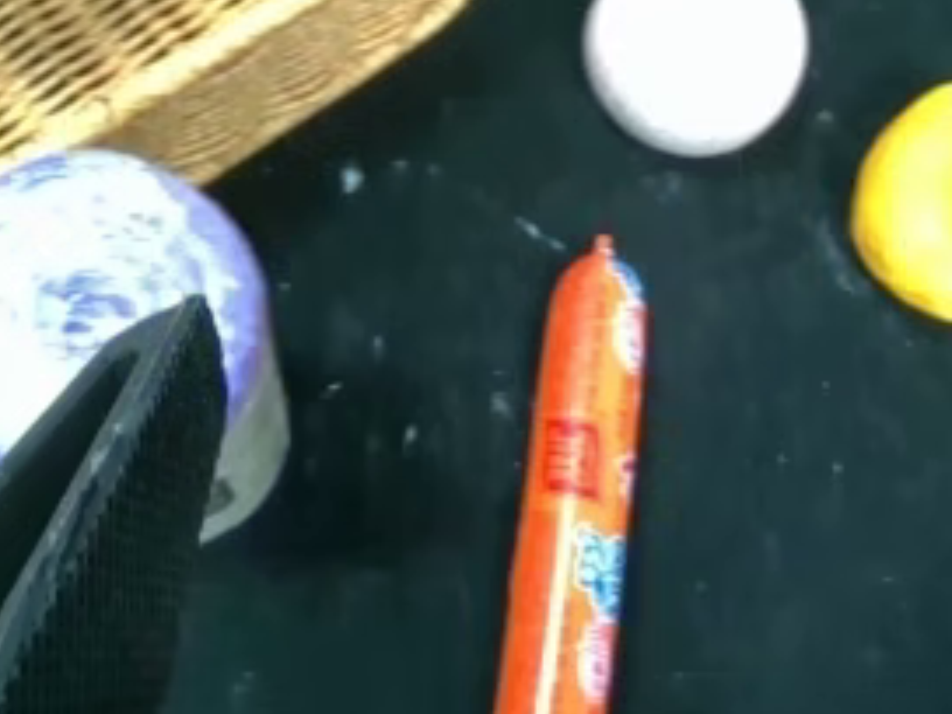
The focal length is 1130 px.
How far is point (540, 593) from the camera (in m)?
0.297
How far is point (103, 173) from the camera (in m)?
0.209
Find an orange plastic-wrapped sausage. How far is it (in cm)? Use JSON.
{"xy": [565, 582], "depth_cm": 29.7}
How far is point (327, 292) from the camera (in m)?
0.332
